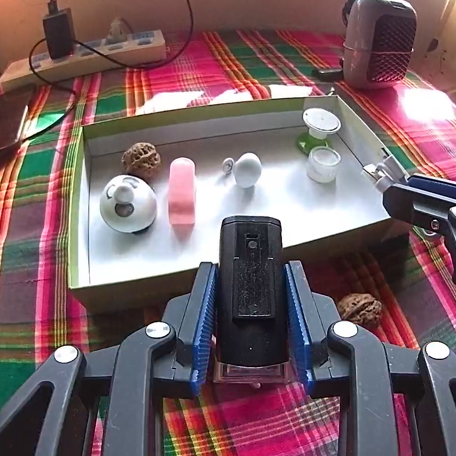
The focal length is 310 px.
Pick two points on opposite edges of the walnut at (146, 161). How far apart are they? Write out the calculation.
Physical size ≈ 3.0 cm
Opposite edges: (123, 153), (160, 166)
Size in the image = √((160 - 123)² + (166 - 153)²) = 39 px
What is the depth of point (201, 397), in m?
0.137
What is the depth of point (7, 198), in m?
0.208
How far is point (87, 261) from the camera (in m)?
0.176
